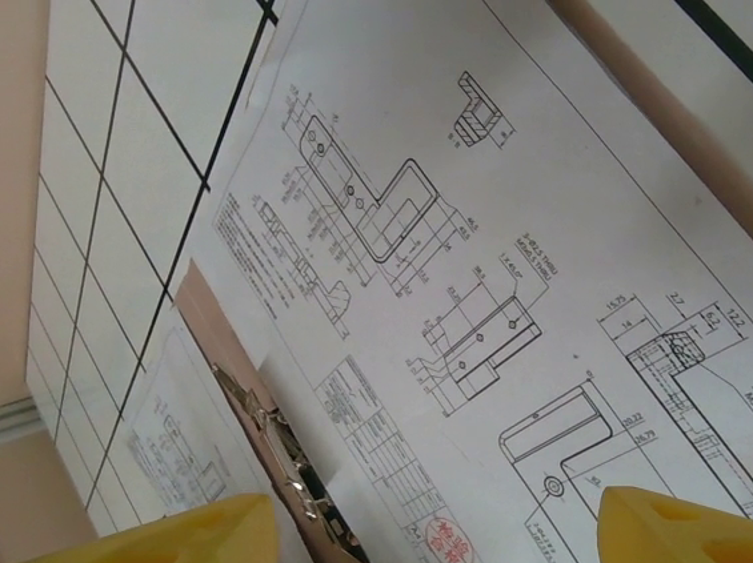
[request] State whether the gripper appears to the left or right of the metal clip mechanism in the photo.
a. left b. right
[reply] b.
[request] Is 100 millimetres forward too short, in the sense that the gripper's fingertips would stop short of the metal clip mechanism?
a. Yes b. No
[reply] a.
